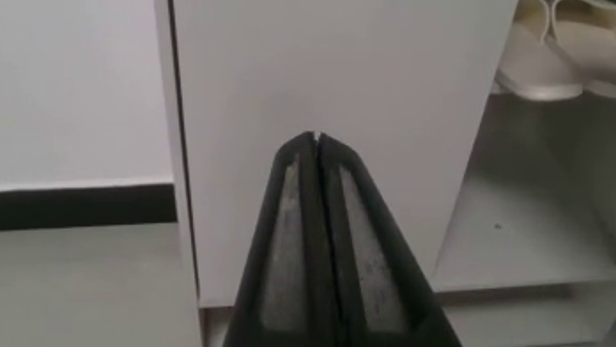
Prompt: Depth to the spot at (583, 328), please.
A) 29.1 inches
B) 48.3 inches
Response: A) 29.1 inches

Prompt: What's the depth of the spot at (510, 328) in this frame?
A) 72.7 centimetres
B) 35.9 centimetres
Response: A) 72.7 centimetres

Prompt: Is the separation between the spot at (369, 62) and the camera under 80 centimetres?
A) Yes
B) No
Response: A) Yes

